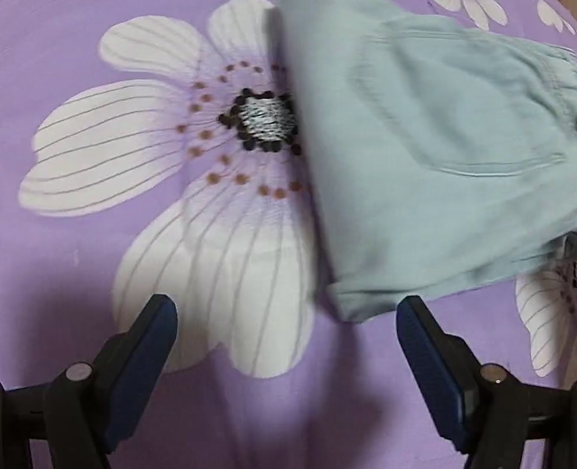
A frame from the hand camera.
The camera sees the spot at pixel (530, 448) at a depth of 5.7 in.
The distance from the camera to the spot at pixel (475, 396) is 2.7 in.
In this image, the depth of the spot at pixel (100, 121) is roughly 5.7 in.
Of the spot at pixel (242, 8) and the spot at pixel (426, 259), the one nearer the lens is the spot at pixel (426, 259).
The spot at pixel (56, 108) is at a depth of 5.5 in.
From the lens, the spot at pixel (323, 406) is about 5.0 in away.
